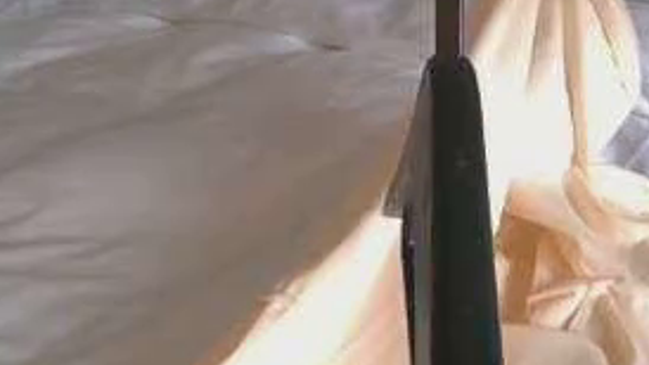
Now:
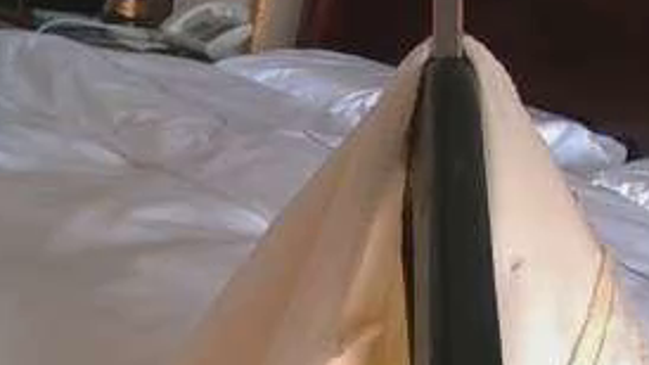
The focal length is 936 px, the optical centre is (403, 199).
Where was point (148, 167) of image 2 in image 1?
[186, 21]
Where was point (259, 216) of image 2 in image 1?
[293, 38]
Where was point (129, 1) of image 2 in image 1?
out of view
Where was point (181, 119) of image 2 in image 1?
out of view
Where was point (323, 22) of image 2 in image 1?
out of view
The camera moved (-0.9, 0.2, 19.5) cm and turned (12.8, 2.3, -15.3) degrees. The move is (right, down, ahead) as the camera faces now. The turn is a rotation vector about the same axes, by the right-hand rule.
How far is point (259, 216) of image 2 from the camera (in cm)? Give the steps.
Same point in image 1: (293, 38)
Lens distortion: small
Corrected for the turn = (293, 38) rotated by (-12.8, -2.3, 15.3) degrees = (275, 218)
Shift in x = 275 - 259 = 16 px
Pixels from centre = 275 - 403 = -128 px
Depth = (focal length × move right - pixels from centre × move ahead) / shift = (936 × (-0.9) - (-128) × 19.5) / 16 = (-842.4 - (-2496)) / 16 = 1653.6 / 16 = 103.3 cm
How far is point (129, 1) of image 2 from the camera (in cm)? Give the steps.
Same point in image 1: out of view, so can't triangulate
Depth ≈ 254.7 cm
